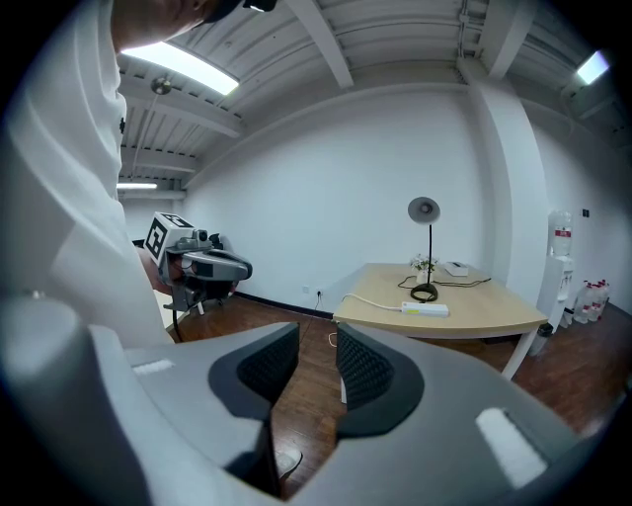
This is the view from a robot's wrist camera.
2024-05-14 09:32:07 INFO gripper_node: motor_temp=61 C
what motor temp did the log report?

61 C

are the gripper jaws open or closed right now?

They're open, with a gap between the two fingers.

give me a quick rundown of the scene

A gripper with dark textured finger pads is in the foreground of a white-walled room with a dark wood-look floor. Ahead is a light wood-topped table with a desk lamp and a white power strip, and a water dispenser stands to the right. On the left, a person in white is close to the camera, near another device carrying a black-and-white marker.

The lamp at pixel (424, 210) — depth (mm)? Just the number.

571

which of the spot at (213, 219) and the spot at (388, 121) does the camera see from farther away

spot at (213, 219)

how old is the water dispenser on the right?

Can't tell its age from the photo.

